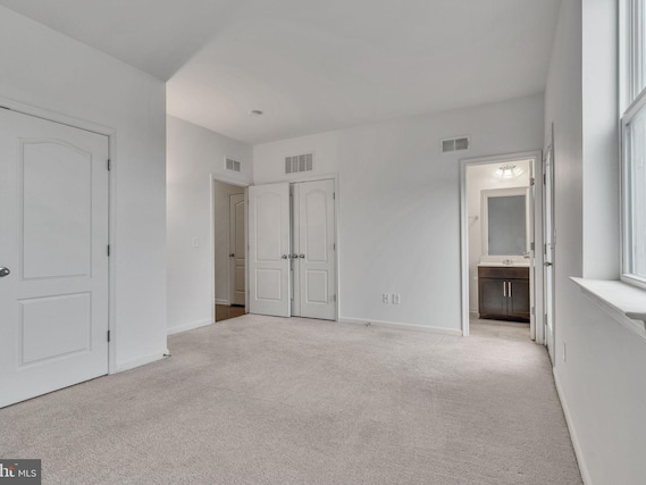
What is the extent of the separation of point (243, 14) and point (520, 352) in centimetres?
388

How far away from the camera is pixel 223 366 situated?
10.8 ft

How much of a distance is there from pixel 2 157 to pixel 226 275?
4.56 metres

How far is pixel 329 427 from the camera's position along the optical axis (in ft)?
7.14

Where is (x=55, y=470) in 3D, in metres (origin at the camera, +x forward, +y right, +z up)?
(1.77, -1.29, -1.10)

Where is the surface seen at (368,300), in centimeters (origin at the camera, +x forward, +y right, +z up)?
(501, 63, -80)

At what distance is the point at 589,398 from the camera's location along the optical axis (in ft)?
5.32

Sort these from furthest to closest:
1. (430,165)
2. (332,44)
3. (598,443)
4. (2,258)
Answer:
(430,165) → (332,44) → (2,258) → (598,443)

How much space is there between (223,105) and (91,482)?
146 inches

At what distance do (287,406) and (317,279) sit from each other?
303 cm

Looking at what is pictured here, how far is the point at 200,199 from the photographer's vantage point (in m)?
4.98

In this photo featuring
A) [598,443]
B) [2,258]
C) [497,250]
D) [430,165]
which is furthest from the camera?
[497,250]

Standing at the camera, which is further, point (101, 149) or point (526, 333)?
point (526, 333)

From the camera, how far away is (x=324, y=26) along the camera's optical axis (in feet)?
9.05

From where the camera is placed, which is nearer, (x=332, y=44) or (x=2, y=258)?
(x=2, y=258)

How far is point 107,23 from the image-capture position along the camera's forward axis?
272 centimetres

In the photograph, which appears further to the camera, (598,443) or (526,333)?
(526,333)

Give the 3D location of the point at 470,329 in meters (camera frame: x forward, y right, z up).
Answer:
(4.64, 1.89, -1.12)

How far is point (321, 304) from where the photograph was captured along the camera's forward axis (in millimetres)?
5410

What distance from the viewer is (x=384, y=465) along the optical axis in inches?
70.7

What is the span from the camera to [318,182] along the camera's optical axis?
5438 millimetres

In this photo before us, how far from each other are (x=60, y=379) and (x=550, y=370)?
3.98 m

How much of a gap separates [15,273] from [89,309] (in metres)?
0.60
